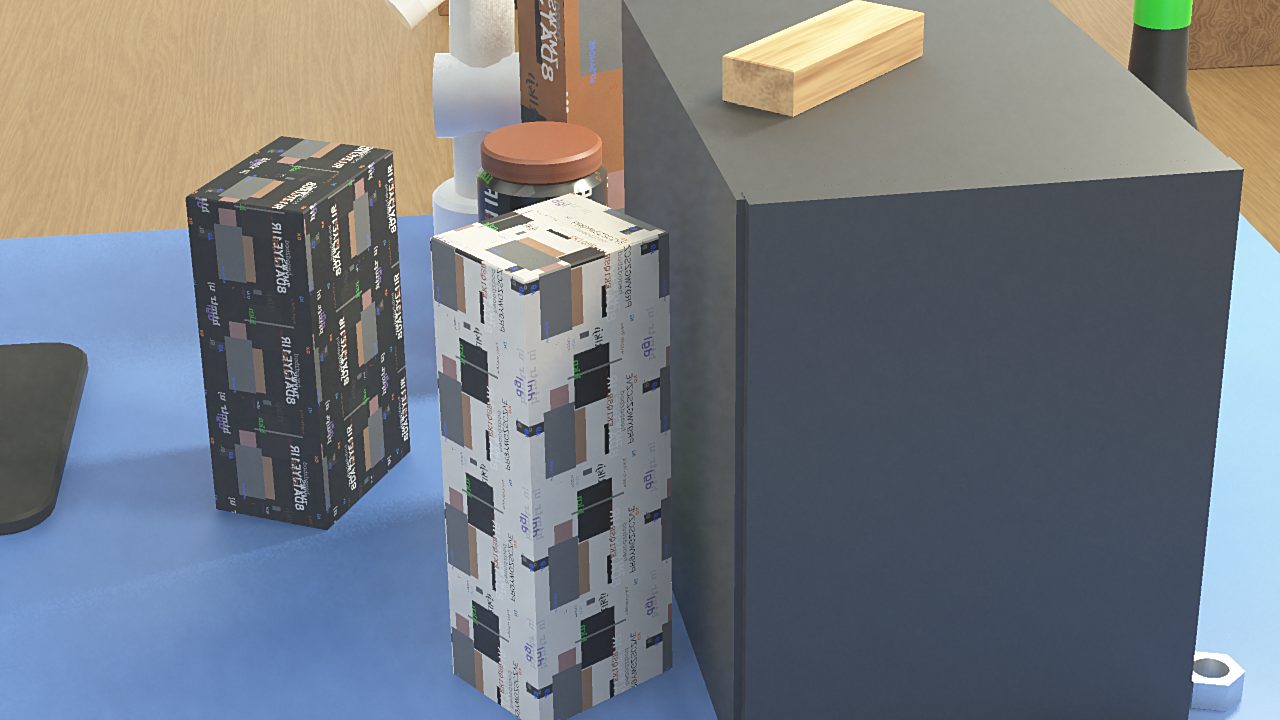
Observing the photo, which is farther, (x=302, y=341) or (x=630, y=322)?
(x=302, y=341)

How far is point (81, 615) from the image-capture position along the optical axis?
1126 millimetres

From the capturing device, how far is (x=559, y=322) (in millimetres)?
961

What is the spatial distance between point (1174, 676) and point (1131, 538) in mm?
75

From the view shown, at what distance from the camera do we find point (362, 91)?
165.37 inches

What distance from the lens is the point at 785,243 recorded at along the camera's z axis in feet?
2.963

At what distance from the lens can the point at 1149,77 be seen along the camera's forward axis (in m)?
1.246

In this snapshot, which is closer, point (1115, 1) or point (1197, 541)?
point (1197, 541)

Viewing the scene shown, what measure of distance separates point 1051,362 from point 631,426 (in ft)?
0.595

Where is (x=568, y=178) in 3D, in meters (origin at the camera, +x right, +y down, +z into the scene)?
(-0.039, -0.100, 1.304)

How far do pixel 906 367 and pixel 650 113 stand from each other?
0.718 feet

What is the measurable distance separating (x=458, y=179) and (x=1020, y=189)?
670 mm

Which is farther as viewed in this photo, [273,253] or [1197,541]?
[273,253]

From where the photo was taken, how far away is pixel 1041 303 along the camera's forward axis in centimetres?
93.2

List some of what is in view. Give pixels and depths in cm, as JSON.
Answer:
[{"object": "box", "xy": [300, 328], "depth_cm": 115.3}, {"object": "block", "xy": [822, 57], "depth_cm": 99.2}]

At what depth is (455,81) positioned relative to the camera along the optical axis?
1486 mm

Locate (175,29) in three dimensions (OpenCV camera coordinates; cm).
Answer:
(-89.3, -63.5, 455.5)

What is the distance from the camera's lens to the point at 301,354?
3.801 ft
